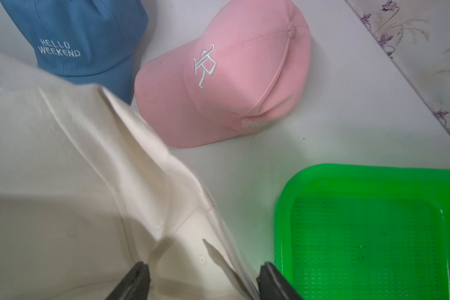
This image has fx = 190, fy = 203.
forward distance from the gripper tips along the gripper's axis to the green basket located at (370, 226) ... 183 mm
Cam view up-or-down from the tool axis for the blue cap located at (83, 36) ... Up
tool-frame planar end effector move to the pink cap located at (224, 85) ... Right: 28 mm, then up: 66 mm
the blue cap located at (83, 36) offset left or right of the gripper ... Left: 153 mm
sideways offset of the green basket from fingertips ... Right: 288 mm
